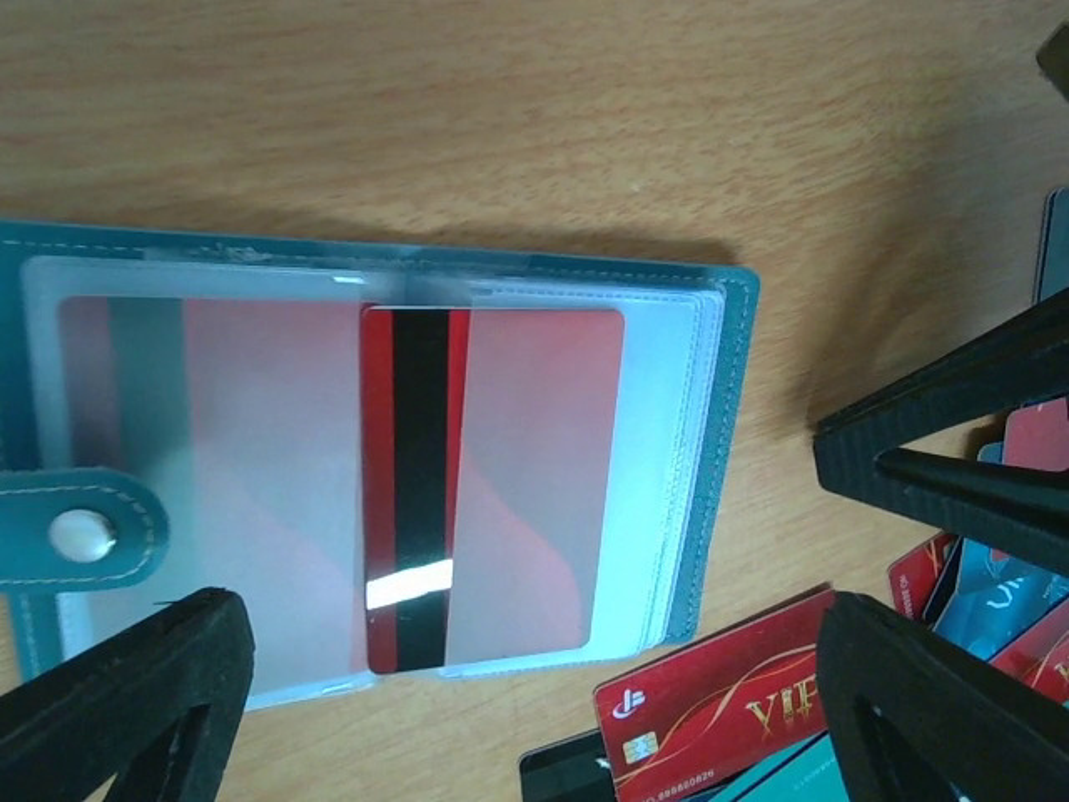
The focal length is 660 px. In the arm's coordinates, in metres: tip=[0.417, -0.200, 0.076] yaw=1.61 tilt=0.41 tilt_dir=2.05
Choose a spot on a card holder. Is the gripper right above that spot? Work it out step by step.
Card holder: pixel (194, 363)
Where the gripper would land: (451, 493)
Gap right in the picture ≈ -0.046 m
Gap up in the picture ≈ 0.032 m
Picture right, in the arm's axes = (cos(yaw), sin(yaw)) = (cos(1.61), sin(1.61)) = (-0.039, 0.999)
Picture up, in the arm's axes = (-sin(yaw), cos(yaw)) = (-0.999, -0.039)
Move = gap right × picture right + gap up × picture up = -0.046 × (-0.039, 0.999) + 0.032 × (-0.999, -0.039) = (-0.030, -0.047) m
Goal = tip + move = (0.417, -0.200) + (-0.030, -0.047) = (0.387, -0.247) m
Length of the move = √((-0.030)² + (-0.047)²) = 0.056 m
Lined up (within 0.02 m)? 0.056 ≥ 0.02, so no
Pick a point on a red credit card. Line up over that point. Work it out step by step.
Red credit card: pixel (729, 700)
Where the gripper would land: (451, 493)
Gap right in the picture ≈ 0.090 m
Gap up in the picture ≈ -0.090 m
Picture right, in the arm's axes = (cos(yaw), sin(yaw)) = (cos(1.61), sin(1.61)) = (-0.039, 0.999)
Picture up, in the arm's axes = (-sin(yaw), cos(yaw)) = (-0.999, -0.039)
Move = gap right × picture right + gap up × picture up = 0.090 × (-0.039, 0.999) + (-0.090) × (-0.999, -0.039) = (0.086, 0.093) m
Goal = tip + move = (0.417, -0.200) + (0.086, 0.093) = (0.503, -0.107) m
Length of the move = √(0.086² + 0.093²) = 0.127 m
Lined up to begin with (within 0.02 m)? 0.127 ≥ 0.02, so no
